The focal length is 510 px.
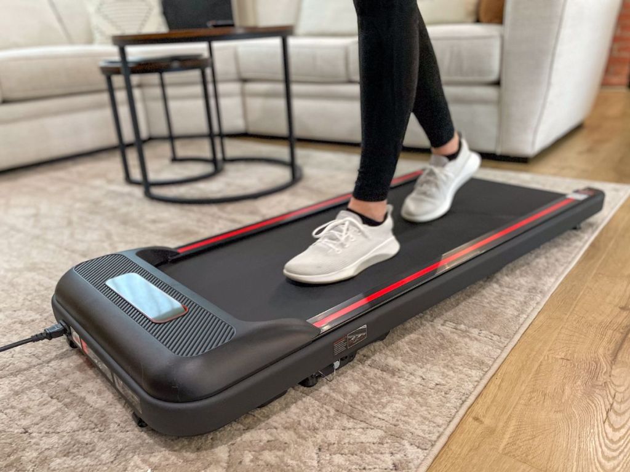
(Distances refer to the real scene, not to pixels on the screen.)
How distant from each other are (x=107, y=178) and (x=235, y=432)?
1.78 meters

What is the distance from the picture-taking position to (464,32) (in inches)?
82.0

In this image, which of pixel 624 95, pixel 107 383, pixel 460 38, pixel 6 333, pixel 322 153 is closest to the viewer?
pixel 107 383

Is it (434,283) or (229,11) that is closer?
(434,283)

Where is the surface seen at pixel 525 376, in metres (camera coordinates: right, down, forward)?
(0.36, 0.24, 0.88)

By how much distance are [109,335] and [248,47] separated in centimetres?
222

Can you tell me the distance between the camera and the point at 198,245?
124 centimetres

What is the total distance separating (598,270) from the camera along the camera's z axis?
1.25 meters

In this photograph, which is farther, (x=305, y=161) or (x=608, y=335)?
(x=305, y=161)

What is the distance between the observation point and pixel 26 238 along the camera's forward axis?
5.32ft

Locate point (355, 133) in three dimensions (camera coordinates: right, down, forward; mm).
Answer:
(204, -511, 2547)

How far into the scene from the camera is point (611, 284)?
1178mm

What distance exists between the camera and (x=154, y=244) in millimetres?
1515

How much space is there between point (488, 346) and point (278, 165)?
5.26ft

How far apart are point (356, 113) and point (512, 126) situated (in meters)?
0.74

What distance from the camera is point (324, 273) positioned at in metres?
1.03

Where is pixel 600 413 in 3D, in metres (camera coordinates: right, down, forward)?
(0.44, 0.28, 0.79)

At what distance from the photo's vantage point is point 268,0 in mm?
3277

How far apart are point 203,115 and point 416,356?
2.30 m

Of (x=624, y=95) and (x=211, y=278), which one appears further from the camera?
(x=624, y=95)

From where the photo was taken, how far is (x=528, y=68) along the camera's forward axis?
1.97 metres

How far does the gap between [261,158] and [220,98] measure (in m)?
0.69

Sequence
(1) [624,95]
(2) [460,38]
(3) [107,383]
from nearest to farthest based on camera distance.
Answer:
(3) [107,383] → (2) [460,38] → (1) [624,95]
